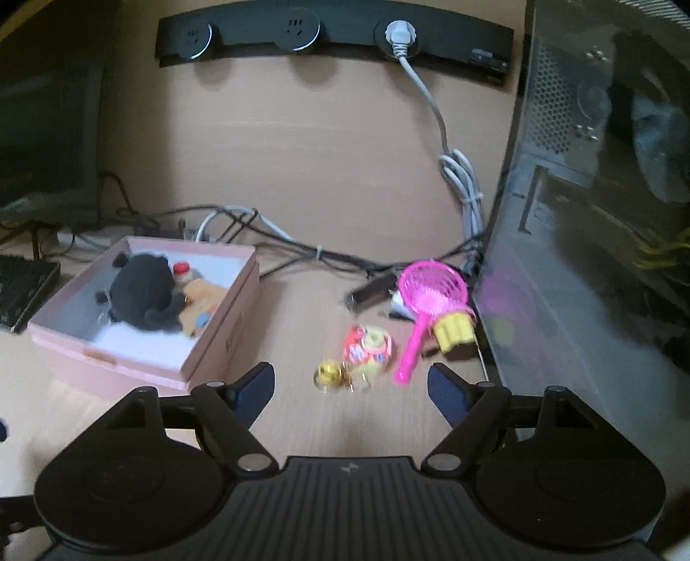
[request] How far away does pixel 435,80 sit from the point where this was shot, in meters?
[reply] Approx. 0.333 meters
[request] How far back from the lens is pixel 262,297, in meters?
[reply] Approx. 0.396 meters
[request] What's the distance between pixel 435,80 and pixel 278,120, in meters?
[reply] Approx. 0.214 meters
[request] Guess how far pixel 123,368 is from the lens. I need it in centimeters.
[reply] Approx. 20.0 centimeters
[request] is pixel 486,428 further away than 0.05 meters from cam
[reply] Yes
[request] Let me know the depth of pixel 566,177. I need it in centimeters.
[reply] Approx. 21.2 centimeters
